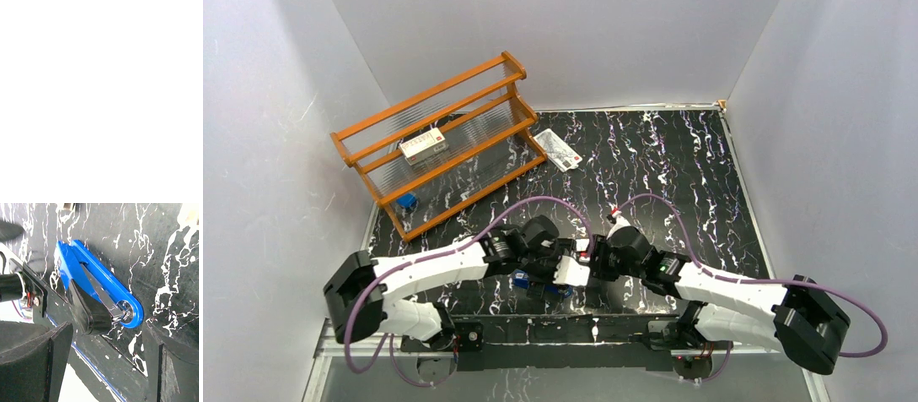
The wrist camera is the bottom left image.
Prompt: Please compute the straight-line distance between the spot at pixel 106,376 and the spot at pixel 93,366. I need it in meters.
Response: A straight line from the spot at pixel 106,376 to the spot at pixel 93,366 would be 0.030m long.

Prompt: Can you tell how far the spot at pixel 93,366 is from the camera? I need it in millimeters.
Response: Relative to the camera, the spot at pixel 93,366 sits at a depth of 299mm.

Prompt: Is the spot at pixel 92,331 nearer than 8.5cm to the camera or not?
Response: No

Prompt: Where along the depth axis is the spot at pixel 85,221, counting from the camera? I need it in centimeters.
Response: Measured from the camera, the spot at pixel 85,221 is 24.5cm away.

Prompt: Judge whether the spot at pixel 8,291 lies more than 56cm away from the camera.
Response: No

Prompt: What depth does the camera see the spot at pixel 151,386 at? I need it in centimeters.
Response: In this image, the depth of the spot at pixel 151,386 is roughly 11.1cm.

